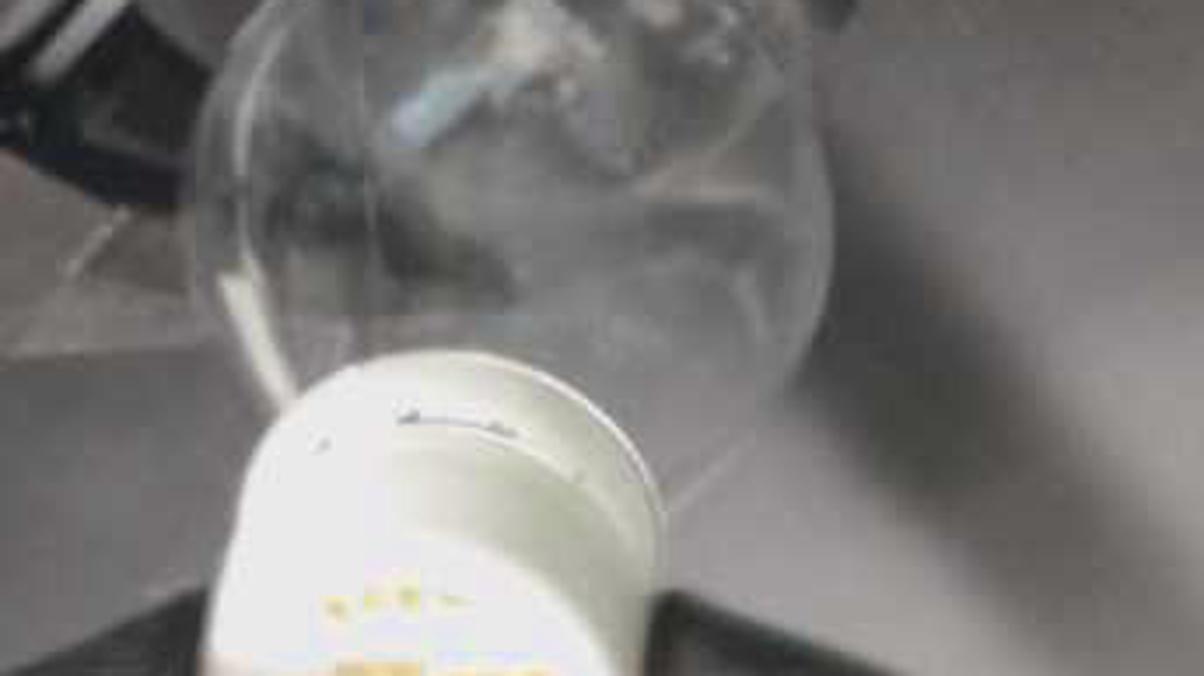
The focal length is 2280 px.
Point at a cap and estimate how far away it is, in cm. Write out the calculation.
Pixel: (425, 646)
Endpoints: (219, 590), (638, 655)
Apparent size = sqrt((638 - 219)**2 + (655 - 590)**2) = 424 px
Physical size ~ 2.8 cm
Distance = focal length * physical size / apparent size = 2280 * 2.8 / 424 = 15.1 cm
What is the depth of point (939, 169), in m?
0.329
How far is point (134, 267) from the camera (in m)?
0.250
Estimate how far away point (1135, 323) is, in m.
0.337
